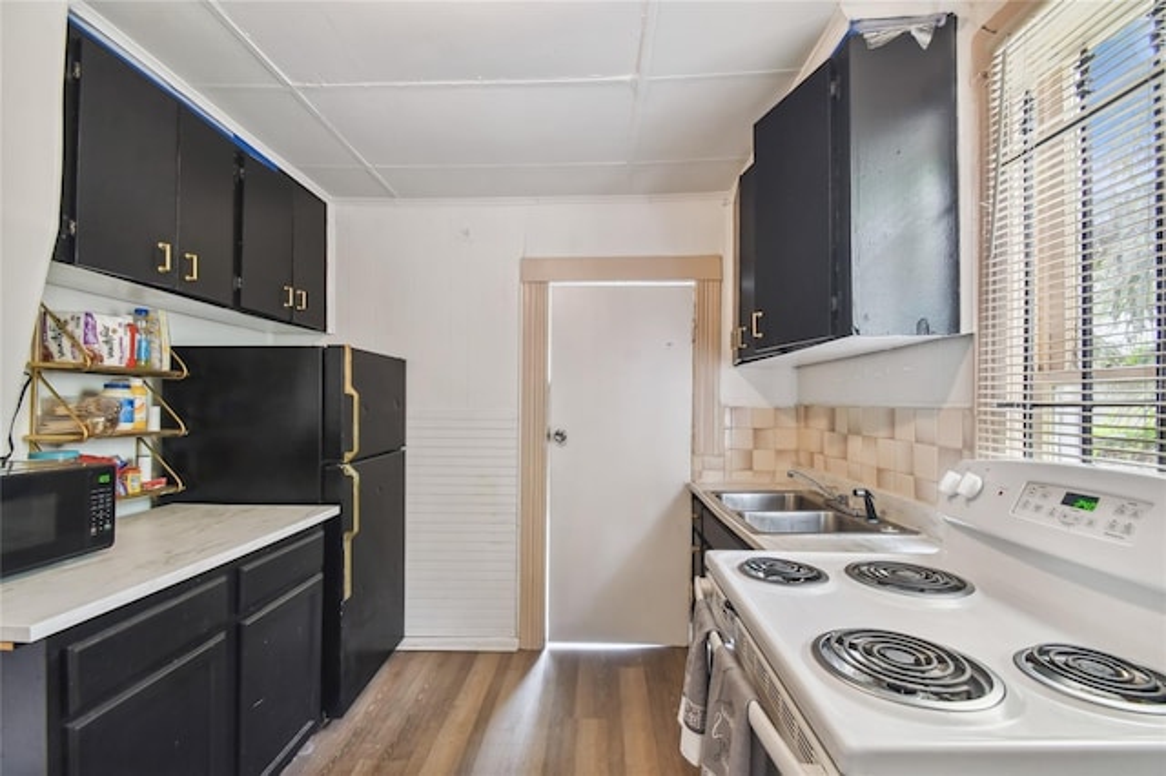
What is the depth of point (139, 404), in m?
1.76
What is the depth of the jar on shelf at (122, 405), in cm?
170.7
